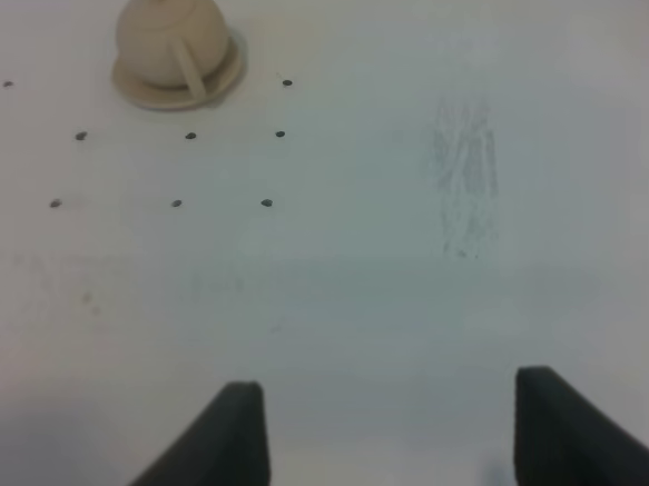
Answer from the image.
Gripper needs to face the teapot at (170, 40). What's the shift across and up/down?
12.9 cm to the left, 1.0 cm up.
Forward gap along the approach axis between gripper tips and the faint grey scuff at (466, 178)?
Approximately 36.8 cm.
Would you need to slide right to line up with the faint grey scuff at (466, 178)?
Yes.
